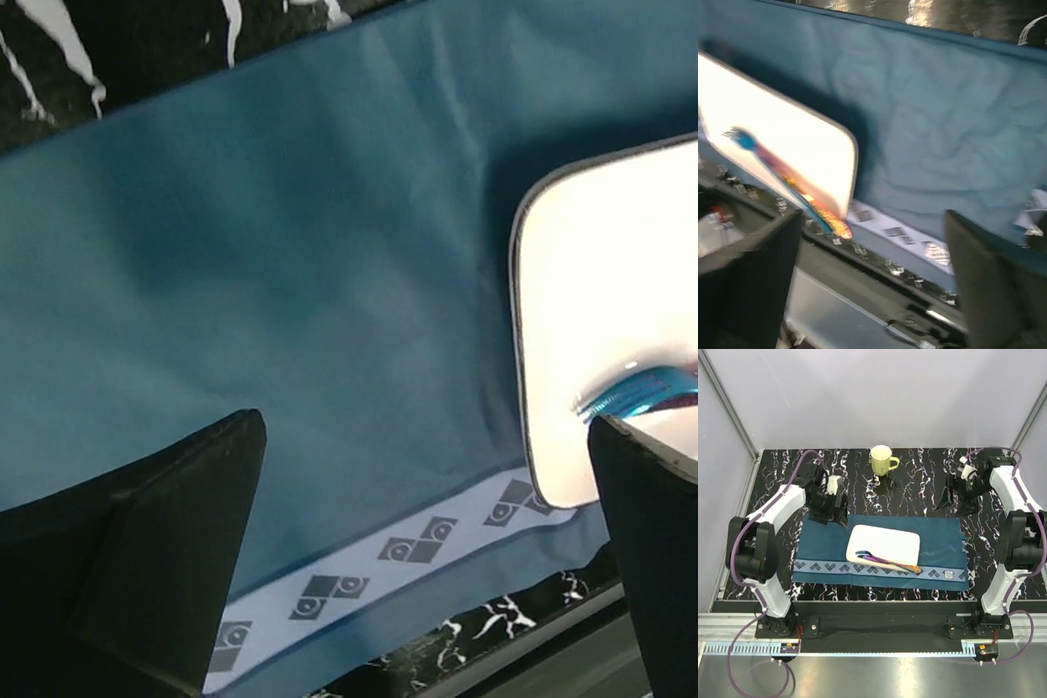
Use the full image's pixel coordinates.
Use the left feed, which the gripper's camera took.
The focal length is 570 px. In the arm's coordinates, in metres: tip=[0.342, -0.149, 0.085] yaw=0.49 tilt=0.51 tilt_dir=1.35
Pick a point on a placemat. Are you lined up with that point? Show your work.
Placemat: pixel (259, 262)
Spot straight below the gripper: (360, 317)
Offset right in the picture: about -0.033 m
Offset up in the picture: about 0.025 m
Picture right, in the arm's axes = (cos(yaw), sin(yaw)) = (cos(0.49), sin(0.49)) = (0.882, 0.471)
Picture up, in the arm's axes = (-sin(yaw), cos(yaw)) = (-0.471, 0.882)
Move = offset right * picture right + offset up * picture up = -0.033 * (0.882, 0.471) + 0.025 * (-0.471, 0.882) = (-0.041, 0.007) m
Goal = tip + move = (0.342, -0.149) + (-0.041, 0.007) = (0.301, -0.142) m
Length of the move = sqrt((-0.041)^2 + 0.007^2) = 0.042 m
Lined up (within 0.02 m)? 0.042 >= 0.02, so no
